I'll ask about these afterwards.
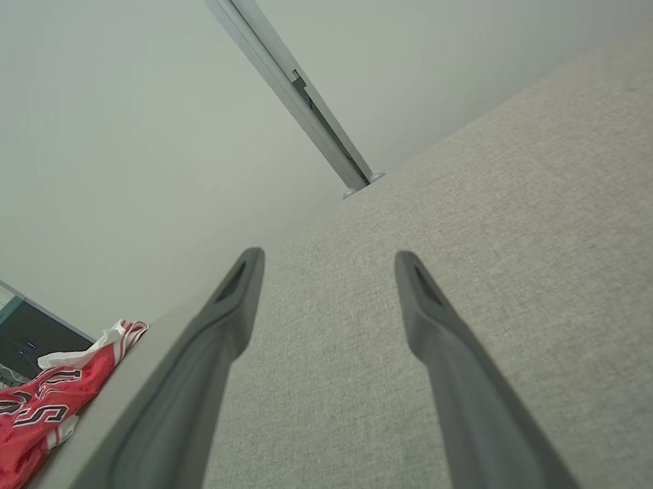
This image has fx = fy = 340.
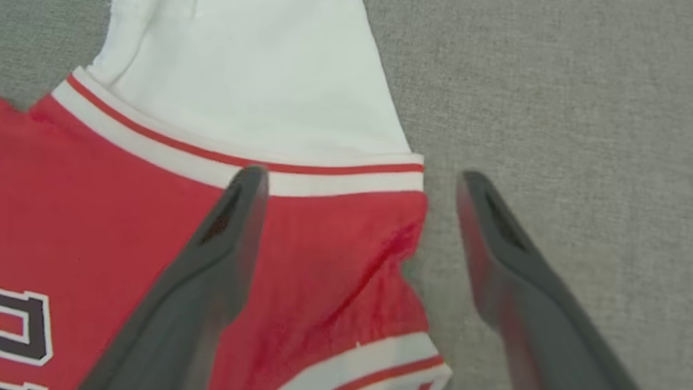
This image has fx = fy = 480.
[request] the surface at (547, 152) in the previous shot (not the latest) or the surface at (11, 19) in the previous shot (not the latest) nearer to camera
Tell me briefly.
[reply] The surface at (547, 152) in the previous shot (not the latest) sits closer.
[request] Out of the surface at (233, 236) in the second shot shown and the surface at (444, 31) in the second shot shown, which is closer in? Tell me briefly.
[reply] The surface at (233, 236) in the second shot shown is nearer the lens.
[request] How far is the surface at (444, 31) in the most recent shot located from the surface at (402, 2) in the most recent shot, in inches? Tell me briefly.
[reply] I get 1.0 in.
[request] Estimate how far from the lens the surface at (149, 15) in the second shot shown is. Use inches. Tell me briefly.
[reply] 8.4 in, roughly.
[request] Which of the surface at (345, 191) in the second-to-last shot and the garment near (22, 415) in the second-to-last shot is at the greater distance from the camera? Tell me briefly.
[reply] The surface at (345, 191) in the second-to-last shot, by depth.
